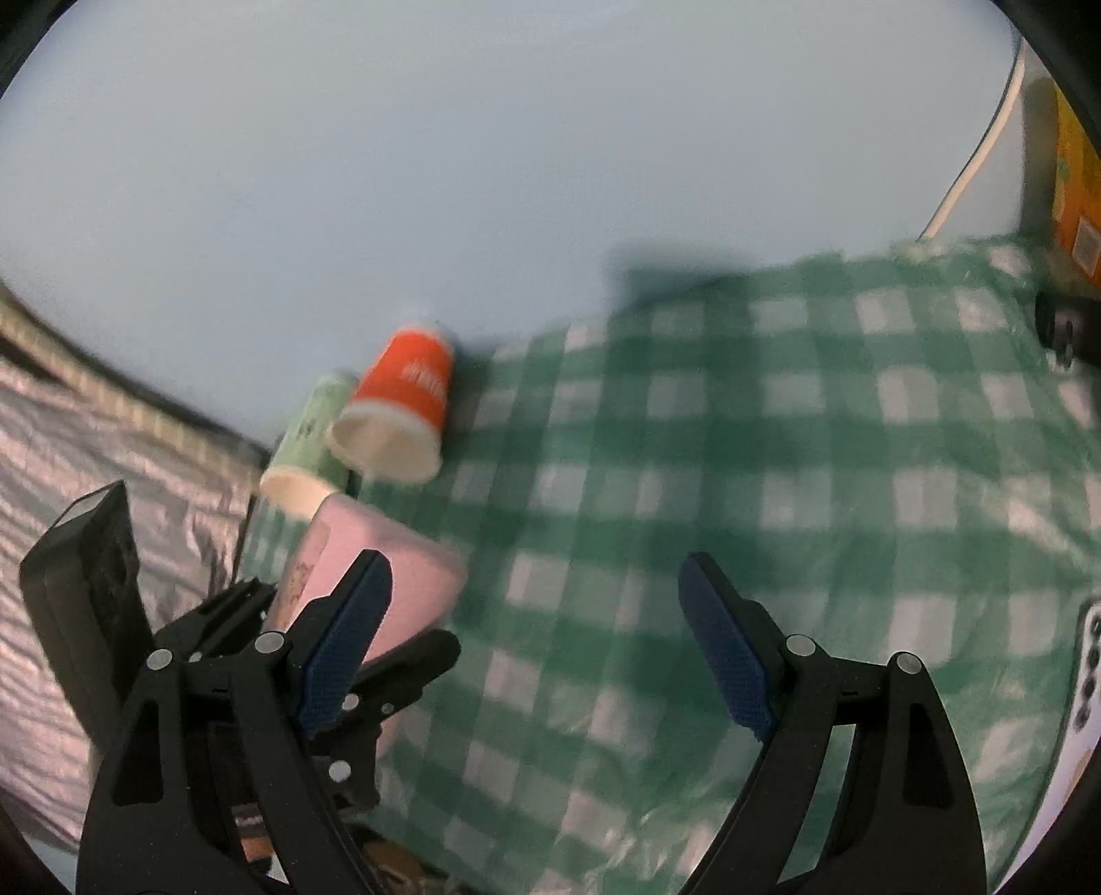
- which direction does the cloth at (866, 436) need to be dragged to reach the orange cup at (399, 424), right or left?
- Left.
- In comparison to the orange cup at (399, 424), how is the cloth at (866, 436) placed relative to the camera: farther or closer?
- Closer.
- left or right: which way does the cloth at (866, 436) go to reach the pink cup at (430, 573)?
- Left.
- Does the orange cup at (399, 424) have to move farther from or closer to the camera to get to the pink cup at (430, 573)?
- Closer.
